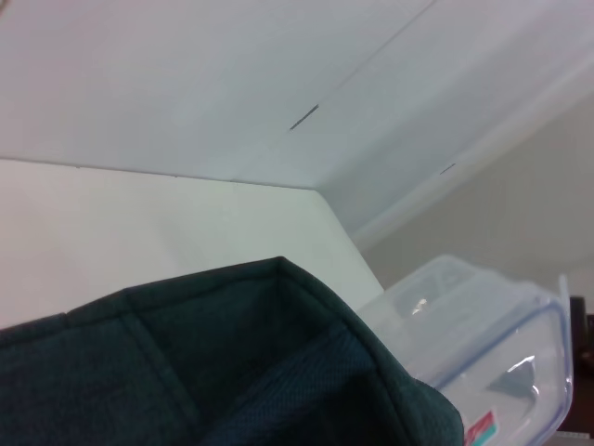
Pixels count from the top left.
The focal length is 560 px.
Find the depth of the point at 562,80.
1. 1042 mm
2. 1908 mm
1

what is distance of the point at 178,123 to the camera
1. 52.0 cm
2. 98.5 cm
1

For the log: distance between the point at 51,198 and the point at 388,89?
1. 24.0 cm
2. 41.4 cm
2

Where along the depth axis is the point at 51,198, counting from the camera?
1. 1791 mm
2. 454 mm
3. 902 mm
2

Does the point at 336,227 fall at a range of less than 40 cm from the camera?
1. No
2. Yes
1

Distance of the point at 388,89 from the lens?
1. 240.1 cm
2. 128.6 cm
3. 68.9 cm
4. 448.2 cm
3

